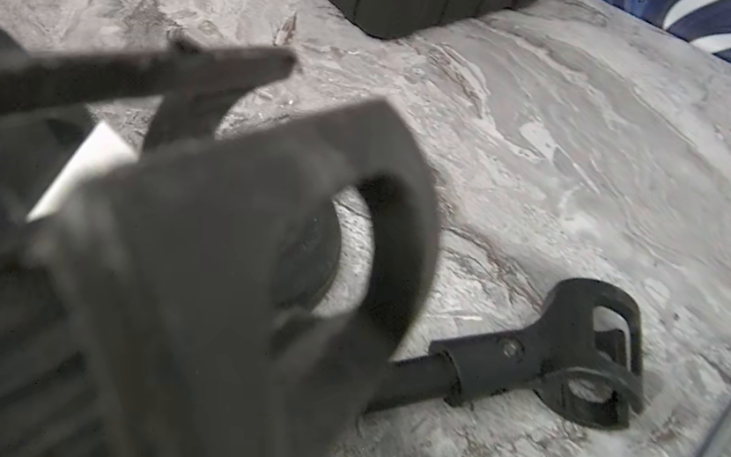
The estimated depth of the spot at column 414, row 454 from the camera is 0.267 m.
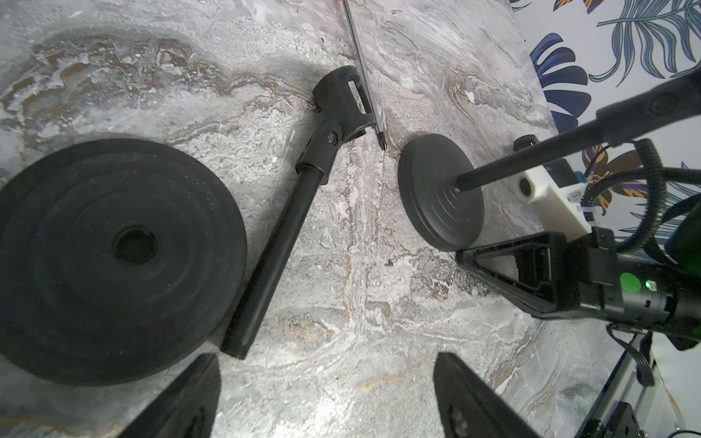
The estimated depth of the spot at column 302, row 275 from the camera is 0.191 m.
